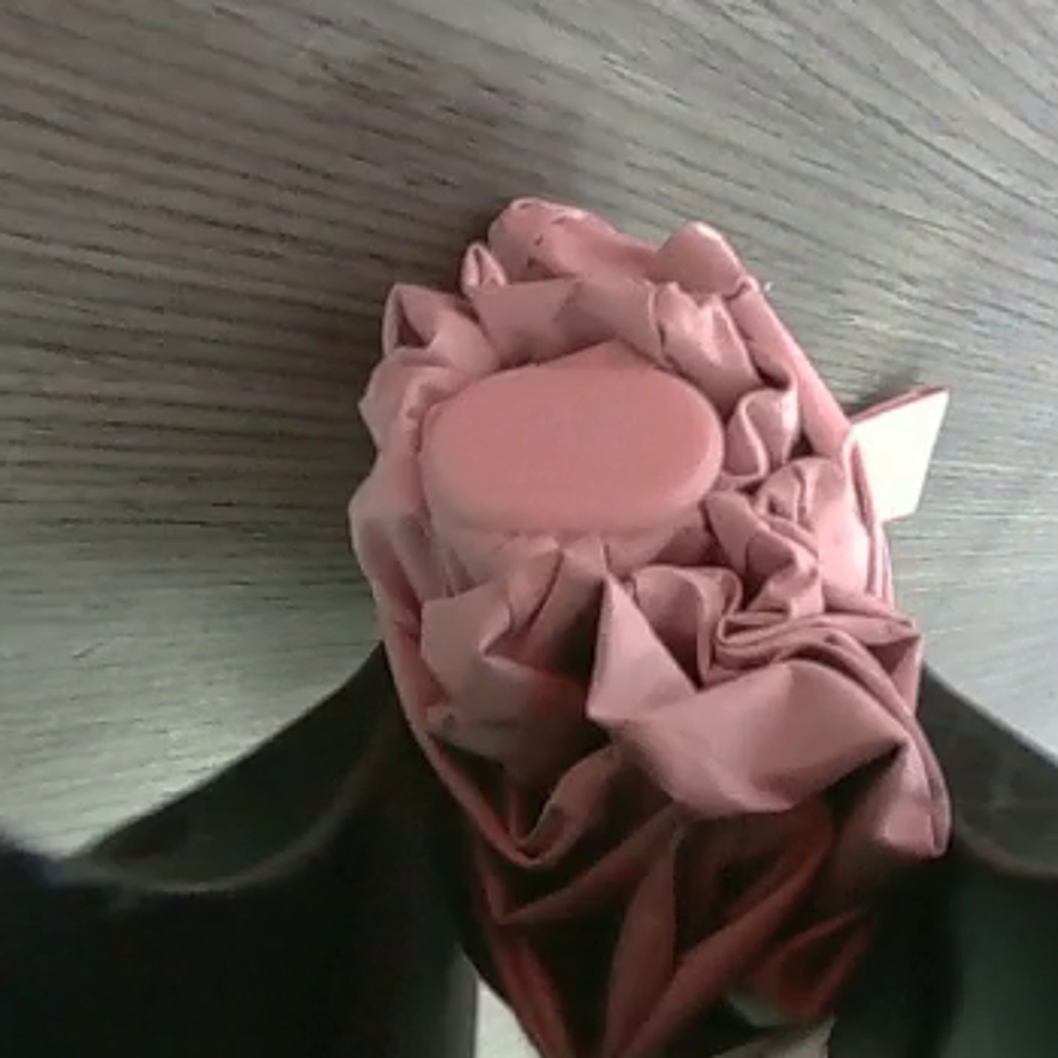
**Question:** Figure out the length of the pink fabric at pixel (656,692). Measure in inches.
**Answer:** 2.8 in

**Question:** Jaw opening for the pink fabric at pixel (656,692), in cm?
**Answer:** 4.3 cm

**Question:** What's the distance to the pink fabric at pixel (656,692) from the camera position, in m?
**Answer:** 0.083 m

